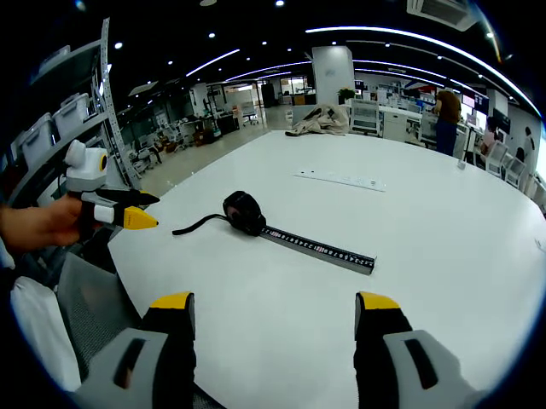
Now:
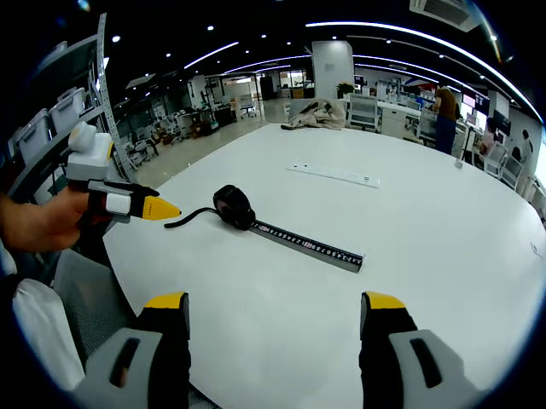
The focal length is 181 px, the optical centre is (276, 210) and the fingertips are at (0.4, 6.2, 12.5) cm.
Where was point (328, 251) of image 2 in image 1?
[341, 255]
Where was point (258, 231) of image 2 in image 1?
[270, 236]
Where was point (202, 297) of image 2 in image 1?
[211, 301]
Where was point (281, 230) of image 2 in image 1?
[293, 235]
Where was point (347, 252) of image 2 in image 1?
[359, 255]
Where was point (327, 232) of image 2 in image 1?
[337, 235]
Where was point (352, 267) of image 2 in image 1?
[365, 270]
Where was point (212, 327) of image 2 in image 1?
[217, 329]
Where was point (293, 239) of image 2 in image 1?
[305, 244]
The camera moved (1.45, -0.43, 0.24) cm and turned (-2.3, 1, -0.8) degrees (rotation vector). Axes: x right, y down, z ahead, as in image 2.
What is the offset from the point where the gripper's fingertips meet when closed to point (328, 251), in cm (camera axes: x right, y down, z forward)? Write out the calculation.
In image 1: (341, 255)
Lens distortion: small
Corrected for the turn = (341, 255) rotated by (2.3, -1, 0.8) degrees = (336, 248)
Parallax in x = 336 - 328 = 8 px, too small to triangulate
Depth by eye ≈ 29.8 cm
Right of the camera ≈ 9.1 cm
Down from the camera ≈ 7.1 cm
Offset = (right, down, depth) - fingertips = (9.1, 7.1, 29.8) - (0.4, 6.2, 12.5) = (8.7, 0.9, 17.3) cm
Is that point where the fingertips would close? no
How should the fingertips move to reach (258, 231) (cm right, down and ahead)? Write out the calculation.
In image 1: (270, 236)
Lens distortion: small
Corrected for the turn = (270, 236) rotated by (2.3, -1, 0.8) degrees = (267, 229)
Parallax in x = 267 - 258 = 9 px, too small to triangulate
Depth by eye ≈ 36.5 cm
Right of the camera = (x - centre x) · depth / focal length = (258 - 276) · 36.5 / 181 = -3.6 cm
Down from the camera = (y - centre y) · depth / focal length = (231 - 210) · 36.5 / 181 = 4.2 cm
Offset = (right, down, depth) - fingertips = (-3.6, 4.2, 36.5) - (0.4, 6.2, 12.5) = (-4.0, -2.0, 24.0) cm
Is that point where the fingertips would close? no
